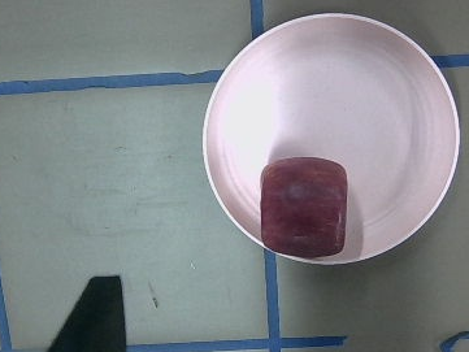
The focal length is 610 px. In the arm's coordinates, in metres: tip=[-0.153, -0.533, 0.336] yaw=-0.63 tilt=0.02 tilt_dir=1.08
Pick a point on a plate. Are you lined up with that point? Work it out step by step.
Plate: at (338, 88)
Going straight down, the gripper lands at: (286, 113)
Gap right in the picture ≈ 0.041 m
Gap up in the picture ≈ 0.019 m
Picture right, in the arm's axes = (cos(yaw), sin(yaw)) = (cos(-0.63), sin(-0.63)) = (0.808, -0.589)
Picture up, in the arm's axes = (-sin(yaw), cos(yaw)) = (0.589, 0.808)
Move = gap right × picture right + gap up × picture up = 0.041 × (0.808, -0.589) + 0.019 × (0.589, 0.808) = (0.044, -0.009) m
Goal = tip + move = (-0.153, -0.533) + (0.044, -0.009) = (-0.109, -0.542) m
Distance to move = √(0.044² + (-0.009)²) = 0.045 m
Lined up (within 0.02 m)? 0.045 ≥ 0.02, so no
